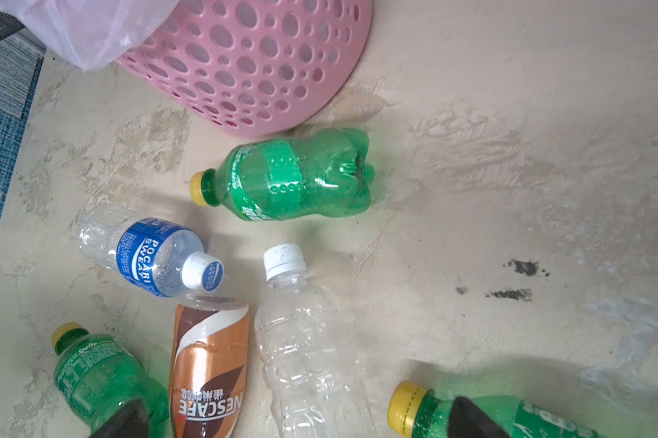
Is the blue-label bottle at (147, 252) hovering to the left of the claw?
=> yep
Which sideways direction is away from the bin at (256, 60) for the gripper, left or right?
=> right
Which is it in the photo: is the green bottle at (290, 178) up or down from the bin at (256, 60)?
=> down
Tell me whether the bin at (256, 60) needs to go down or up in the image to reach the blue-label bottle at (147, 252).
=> down
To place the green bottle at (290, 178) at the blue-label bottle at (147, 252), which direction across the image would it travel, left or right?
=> left
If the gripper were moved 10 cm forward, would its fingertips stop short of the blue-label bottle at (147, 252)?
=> yep
